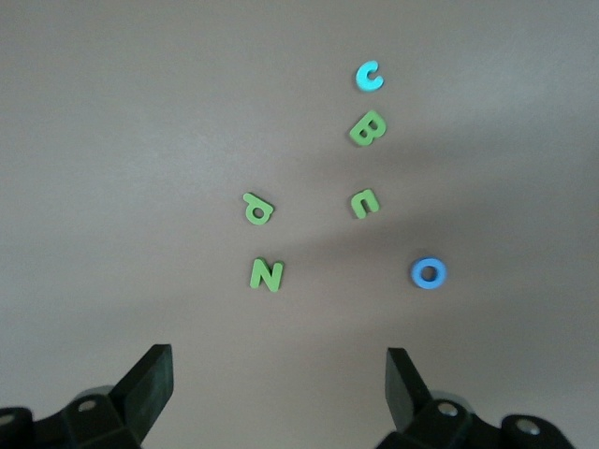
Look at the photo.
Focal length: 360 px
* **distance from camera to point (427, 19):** 33.3 cm.
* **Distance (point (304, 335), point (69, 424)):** 30.9 cm.
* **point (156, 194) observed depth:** 36.6 cm.
